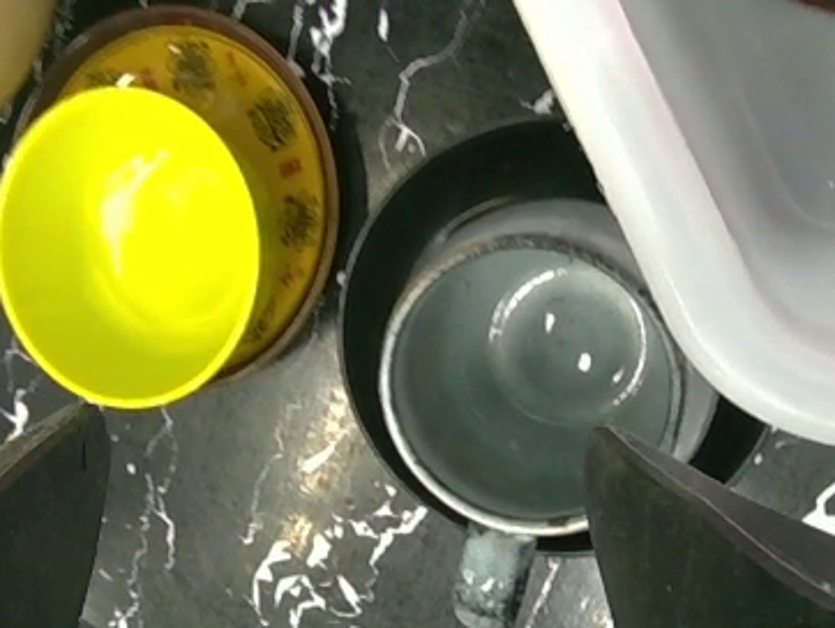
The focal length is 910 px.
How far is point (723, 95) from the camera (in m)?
0.28
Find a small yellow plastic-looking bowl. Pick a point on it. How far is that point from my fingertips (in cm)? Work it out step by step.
Where the fingertips would meet: pixel (335, 449), depth ≈ 14.9 cm
Small yellow plastic-looking bowl: pixel (123, 234), depth ≈ 36.5 cm
Forward = object depth − fingertip depth = 36.5 − 14.9 = 21.6 cm
Right of the fingertips ≈ -8.8 cm
Down from the fingertips ≈ -5.8 cm
Distance = √(forward² + right² + down²) = √(21.6² + (-8.8)² + (-5.8)²) = 24.0 cm
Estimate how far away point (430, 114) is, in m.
0.33
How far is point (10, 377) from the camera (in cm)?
41.7
